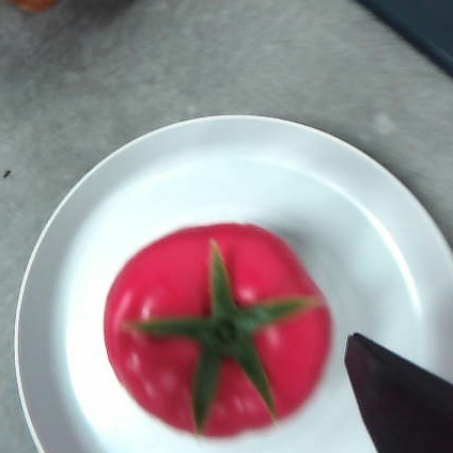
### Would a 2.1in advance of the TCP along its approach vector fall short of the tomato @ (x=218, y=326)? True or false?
false

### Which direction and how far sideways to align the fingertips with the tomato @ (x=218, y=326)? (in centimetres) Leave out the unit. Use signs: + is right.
1.4

